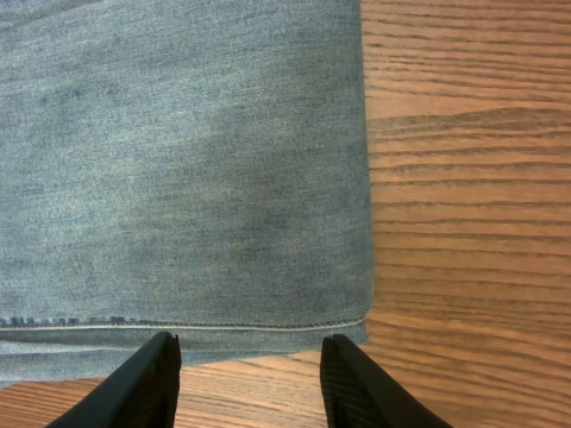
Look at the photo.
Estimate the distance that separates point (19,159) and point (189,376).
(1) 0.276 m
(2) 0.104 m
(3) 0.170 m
3

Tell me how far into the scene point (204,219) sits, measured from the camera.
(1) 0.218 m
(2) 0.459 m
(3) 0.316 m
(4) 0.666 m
1

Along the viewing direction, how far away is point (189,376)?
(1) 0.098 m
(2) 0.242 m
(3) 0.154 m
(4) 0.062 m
2

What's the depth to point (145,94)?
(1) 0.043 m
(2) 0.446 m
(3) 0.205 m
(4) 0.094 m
3

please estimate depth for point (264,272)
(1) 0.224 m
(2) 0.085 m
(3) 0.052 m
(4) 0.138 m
1

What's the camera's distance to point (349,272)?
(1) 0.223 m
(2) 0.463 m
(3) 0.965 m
1

